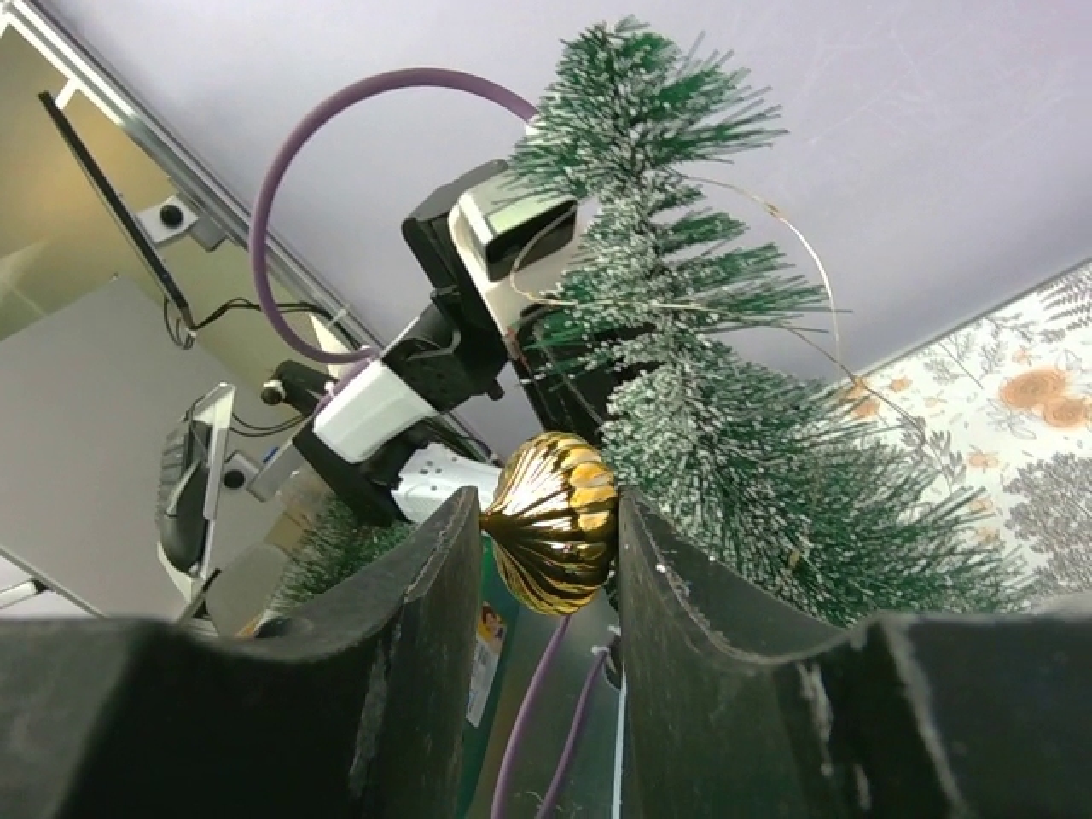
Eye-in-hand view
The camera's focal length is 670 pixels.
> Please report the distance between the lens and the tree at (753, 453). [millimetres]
around 187 millimetres
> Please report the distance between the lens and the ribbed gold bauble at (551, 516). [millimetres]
around 136 millimetres
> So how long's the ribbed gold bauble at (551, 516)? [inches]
around 1.5 inches
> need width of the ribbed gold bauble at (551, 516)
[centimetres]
around 2.3 centimetres
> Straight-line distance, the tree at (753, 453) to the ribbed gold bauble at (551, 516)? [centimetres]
around 7.7 centimetres
